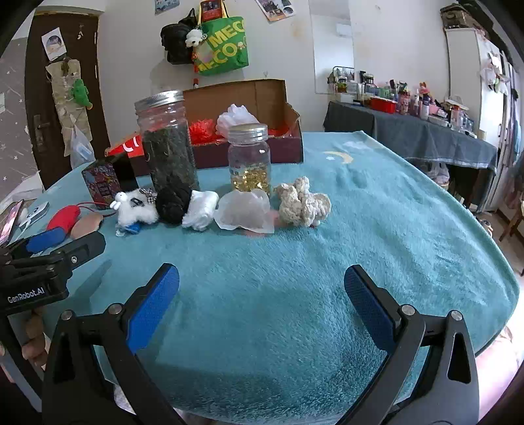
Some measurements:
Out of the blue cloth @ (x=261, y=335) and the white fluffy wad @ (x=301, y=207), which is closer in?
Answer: Closer: the blue cloth
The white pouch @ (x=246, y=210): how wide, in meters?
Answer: Maybe 0.048 m.
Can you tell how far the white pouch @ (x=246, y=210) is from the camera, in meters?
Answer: 0.175 m or so.
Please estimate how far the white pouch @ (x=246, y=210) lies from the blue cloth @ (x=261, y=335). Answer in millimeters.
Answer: I'd say 106 mm.
